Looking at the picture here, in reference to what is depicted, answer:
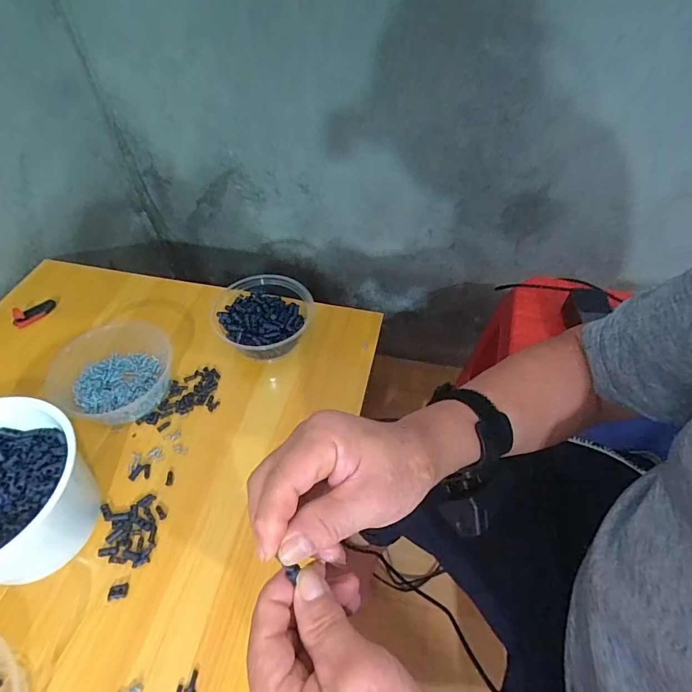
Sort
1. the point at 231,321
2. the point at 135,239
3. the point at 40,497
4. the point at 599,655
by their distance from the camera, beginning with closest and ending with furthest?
the point at 599,655, the point at 40,497, the point at 231,321, the point at 135,239

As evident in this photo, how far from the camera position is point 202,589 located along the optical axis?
1.350 ft

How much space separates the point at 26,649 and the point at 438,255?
0.87m

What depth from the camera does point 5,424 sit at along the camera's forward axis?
42.8 cm

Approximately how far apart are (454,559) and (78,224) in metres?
0.82

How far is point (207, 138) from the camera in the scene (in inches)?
30.22

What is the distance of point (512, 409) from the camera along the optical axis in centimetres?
32.4

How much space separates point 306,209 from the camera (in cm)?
85.9

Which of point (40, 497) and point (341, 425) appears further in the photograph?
point (40, 497)

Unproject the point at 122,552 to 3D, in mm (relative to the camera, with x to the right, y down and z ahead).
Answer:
(-226, 209, 427)

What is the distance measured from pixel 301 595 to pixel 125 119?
855 millimetres

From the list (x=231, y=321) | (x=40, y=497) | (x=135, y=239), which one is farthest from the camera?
(x=135, y=239)

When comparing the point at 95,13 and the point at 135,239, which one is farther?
the point at 135,239

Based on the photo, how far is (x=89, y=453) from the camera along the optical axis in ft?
1.61

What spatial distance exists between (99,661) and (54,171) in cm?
71.4

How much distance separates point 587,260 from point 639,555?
745mm

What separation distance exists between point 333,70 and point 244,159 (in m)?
0.25

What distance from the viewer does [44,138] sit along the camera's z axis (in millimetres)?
676

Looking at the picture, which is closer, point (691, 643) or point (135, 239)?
point (691, 643)

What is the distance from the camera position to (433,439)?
0.894 ft

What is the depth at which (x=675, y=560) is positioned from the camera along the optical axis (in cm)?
26.9

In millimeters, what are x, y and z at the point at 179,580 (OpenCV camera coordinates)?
(-164, 231, 416)

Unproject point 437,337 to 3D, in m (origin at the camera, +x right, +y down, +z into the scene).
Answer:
(0.244, -0.023, 1.120)
